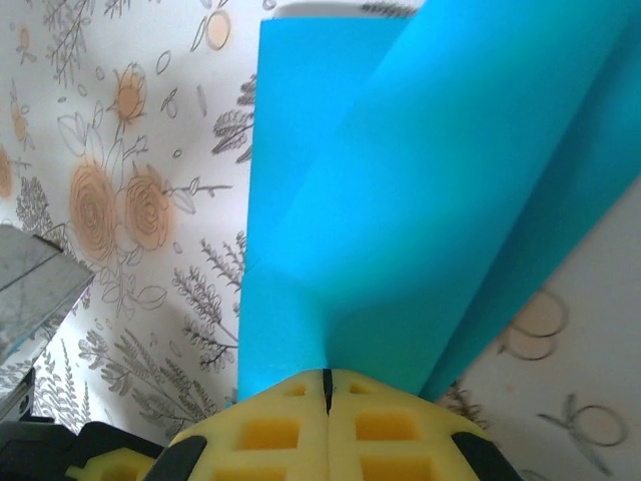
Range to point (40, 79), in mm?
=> 170 millimeters
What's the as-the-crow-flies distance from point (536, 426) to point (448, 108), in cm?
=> 5.9 centimeters
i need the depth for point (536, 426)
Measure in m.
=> 0.069 meters
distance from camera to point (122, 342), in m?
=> 0.159 meters
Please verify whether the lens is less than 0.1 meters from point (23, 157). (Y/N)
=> N
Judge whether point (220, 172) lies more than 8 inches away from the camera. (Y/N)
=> N
